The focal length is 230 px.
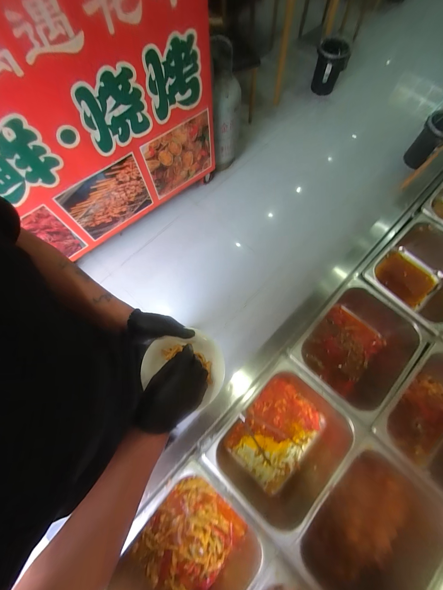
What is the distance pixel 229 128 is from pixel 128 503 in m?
1.791

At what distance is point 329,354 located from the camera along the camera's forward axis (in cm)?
77.6

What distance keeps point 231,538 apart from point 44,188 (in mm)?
1481

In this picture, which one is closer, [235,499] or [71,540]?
[71,540]

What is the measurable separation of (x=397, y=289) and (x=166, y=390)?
1.046 m

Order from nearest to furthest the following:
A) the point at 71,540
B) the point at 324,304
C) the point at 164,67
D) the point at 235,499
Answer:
1. the point at 71,540
2. the point at 235,499
3. the point at 324,304
4. the point at 164,67

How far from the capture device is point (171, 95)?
1.135 metres

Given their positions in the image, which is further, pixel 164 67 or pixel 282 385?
pixel 164 67

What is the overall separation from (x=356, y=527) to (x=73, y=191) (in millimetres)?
1649

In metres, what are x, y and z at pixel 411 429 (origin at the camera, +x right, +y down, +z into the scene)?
(0.582, 0.410, 0.710)

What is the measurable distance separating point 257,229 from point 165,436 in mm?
2196

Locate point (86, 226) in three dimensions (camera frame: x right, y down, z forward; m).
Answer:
(-0.798, -0.408, 1.375)

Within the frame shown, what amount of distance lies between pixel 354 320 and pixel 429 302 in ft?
0.943

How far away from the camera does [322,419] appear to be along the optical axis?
2.377ft

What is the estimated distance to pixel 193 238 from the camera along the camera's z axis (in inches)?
77.26

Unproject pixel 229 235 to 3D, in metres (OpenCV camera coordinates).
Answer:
(0.069, -0.518, 2.017)

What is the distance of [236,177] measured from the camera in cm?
196.5

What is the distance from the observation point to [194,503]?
655 millimetres

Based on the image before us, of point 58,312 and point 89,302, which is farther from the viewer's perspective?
point 89,302

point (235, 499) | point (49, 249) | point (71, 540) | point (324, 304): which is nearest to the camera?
point (71, 540)

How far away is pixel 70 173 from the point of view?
1.082 meters

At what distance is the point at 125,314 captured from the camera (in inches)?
18.58

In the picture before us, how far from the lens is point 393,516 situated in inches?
24.08
